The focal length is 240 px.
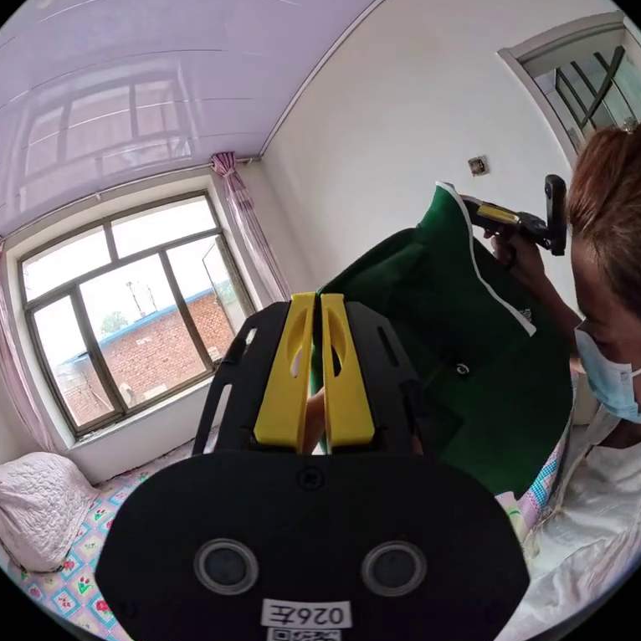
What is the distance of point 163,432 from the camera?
2210 mm

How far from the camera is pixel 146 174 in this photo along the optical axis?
6.416ft

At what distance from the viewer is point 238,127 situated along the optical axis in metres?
2.014

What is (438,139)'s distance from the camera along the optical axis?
1303 mm

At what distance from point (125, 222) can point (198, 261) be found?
1.136 m

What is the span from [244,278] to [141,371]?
183.2cm

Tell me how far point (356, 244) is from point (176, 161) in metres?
2.393

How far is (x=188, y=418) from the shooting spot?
7.881 ft

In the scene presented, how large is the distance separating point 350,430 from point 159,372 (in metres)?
3.173

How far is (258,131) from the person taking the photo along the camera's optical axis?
2252mm

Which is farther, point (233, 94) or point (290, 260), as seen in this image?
point (290, 260)

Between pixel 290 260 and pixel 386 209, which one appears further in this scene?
pixel 290 260

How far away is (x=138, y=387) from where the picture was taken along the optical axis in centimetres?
228.7

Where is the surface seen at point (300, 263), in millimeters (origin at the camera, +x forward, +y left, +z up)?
(3267, 285, 816)

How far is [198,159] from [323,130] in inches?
62.88

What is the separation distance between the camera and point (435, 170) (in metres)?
1.471

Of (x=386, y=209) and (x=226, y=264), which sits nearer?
(x=386, y=209)

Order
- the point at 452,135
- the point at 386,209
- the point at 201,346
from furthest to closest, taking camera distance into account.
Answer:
the point at 201,346, the point at 386,209, the point at 452,135

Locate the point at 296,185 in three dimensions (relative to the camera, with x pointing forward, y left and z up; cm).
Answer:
(263.1, 30.8, 169.4)

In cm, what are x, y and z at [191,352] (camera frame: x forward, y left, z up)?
(272.3, 164.4, -43.4)

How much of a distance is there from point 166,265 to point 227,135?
175.0 centimetres

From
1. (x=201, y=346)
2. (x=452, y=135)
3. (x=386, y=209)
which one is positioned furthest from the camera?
(x=201, y=346)

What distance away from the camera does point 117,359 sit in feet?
7.054
